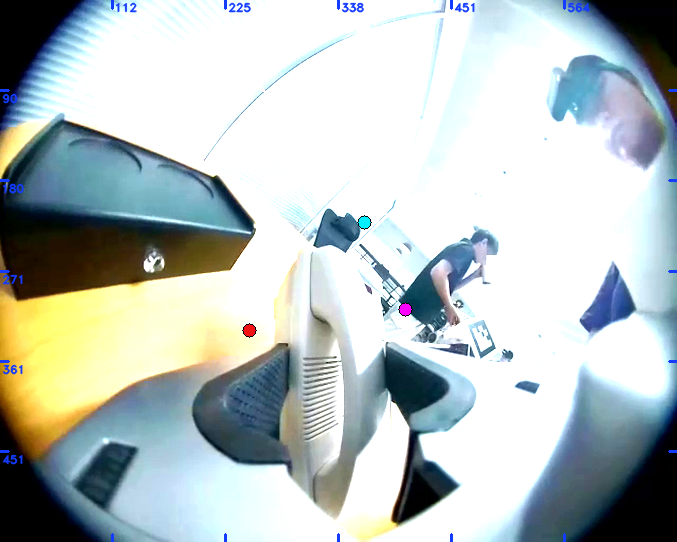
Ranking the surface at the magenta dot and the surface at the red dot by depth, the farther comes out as the surface at the magenta dot.
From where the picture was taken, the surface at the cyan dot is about 3.19 meters away.
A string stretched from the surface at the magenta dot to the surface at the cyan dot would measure 2.47 meters.
